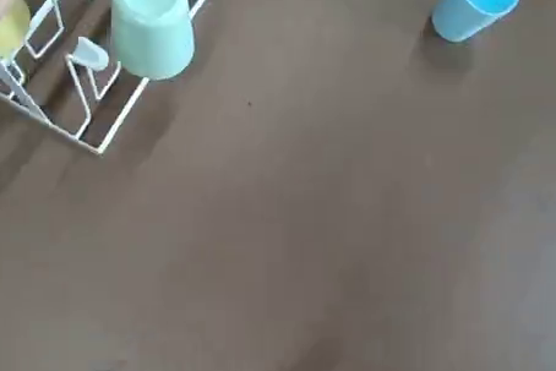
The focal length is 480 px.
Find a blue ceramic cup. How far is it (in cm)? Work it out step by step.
Pixel: (152, 33)
Opposite edges: (112, 20), (190, 20)
Apparent size = 190 - 112 = 78 px
True size: about 6.2 cm
Distance = focal length * true size / apparent size = 480 * 6.2 / 78 = 38.2 cm
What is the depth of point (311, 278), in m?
0.54
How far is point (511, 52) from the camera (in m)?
0.62
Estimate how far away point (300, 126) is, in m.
0.55
